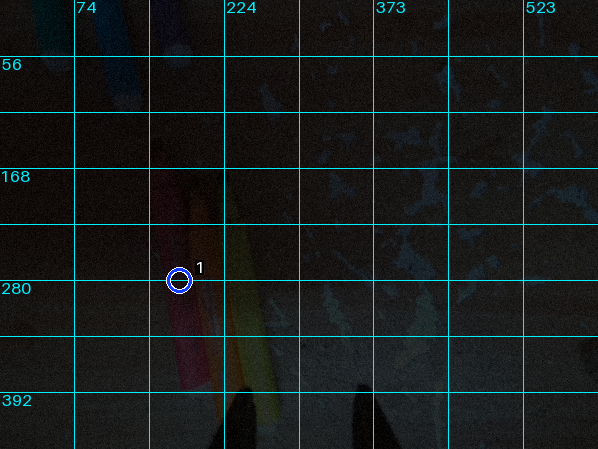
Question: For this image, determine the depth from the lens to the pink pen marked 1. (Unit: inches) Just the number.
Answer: 7.1

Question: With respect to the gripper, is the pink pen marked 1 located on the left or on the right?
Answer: left

